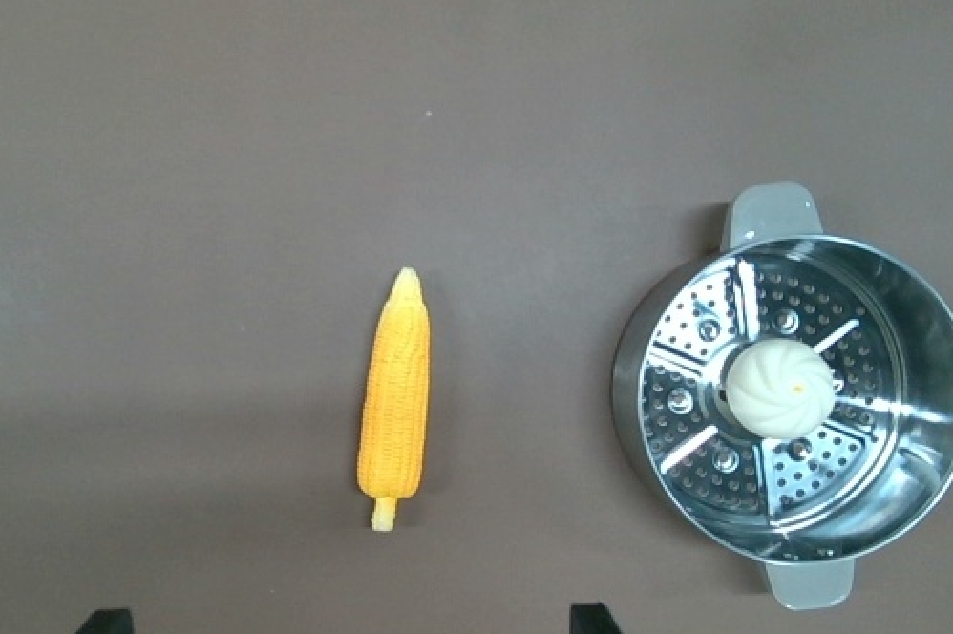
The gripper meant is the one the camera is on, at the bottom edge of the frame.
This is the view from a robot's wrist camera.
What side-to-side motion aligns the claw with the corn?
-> Right 1.2 cm
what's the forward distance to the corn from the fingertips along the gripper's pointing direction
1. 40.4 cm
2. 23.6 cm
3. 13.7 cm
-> 1
